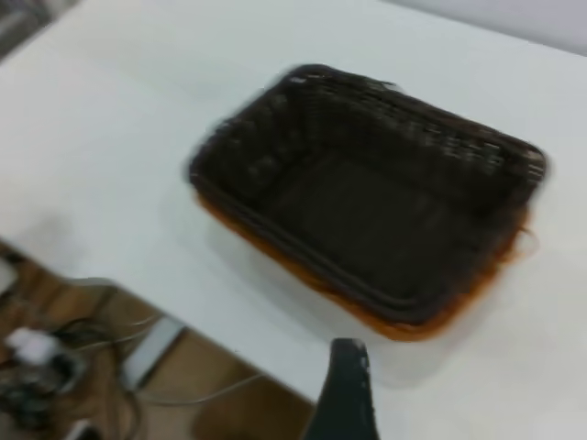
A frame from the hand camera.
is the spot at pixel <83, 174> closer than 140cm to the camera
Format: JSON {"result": true}
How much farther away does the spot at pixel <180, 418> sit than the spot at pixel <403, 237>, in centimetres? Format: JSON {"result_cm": 70.9}
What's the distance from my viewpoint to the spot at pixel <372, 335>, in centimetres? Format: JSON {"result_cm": 55.6}
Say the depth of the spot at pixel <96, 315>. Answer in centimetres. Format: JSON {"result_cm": 149.6}
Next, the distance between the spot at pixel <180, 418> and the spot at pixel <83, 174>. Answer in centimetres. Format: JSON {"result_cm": 78.1}
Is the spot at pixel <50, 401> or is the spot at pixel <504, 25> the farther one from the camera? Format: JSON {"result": "spot at pixel <50, 401>"}
